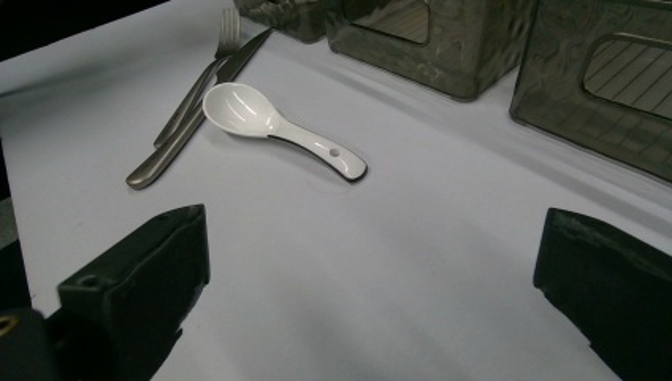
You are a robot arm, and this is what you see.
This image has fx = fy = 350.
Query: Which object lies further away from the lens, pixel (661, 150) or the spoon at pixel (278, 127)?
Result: the spoon at pixel (278, 127)
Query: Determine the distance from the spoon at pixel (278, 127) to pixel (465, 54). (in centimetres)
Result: around 12.6 cm
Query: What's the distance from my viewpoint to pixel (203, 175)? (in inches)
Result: around 8.9 in
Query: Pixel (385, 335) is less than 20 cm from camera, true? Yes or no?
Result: yes
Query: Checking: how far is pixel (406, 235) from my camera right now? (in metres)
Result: around 0.167 m
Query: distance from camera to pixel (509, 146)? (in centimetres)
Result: around 19.2 cm
